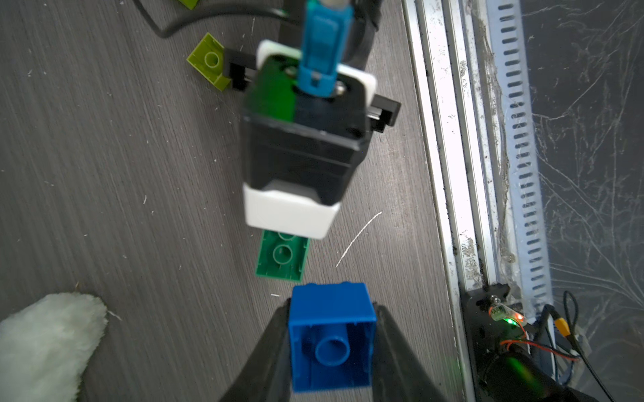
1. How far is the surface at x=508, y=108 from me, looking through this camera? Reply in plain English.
From the lens, the surface at x=508, y=108 is about 25.5 cm away.
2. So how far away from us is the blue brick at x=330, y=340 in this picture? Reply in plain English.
Looking through the camera, the blue brick at x=330, y=340 is about 9.0 cm away.
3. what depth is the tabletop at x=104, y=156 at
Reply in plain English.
The tabletop at x=104, y=156 is at a depth of 22.9 cm.
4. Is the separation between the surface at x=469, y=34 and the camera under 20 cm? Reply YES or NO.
NO
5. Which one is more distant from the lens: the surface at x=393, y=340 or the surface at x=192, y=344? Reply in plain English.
Of the two, the surface at x=393, y=340 and the surface at x=192, y=344, the farther is the surface at x=192, y=344.
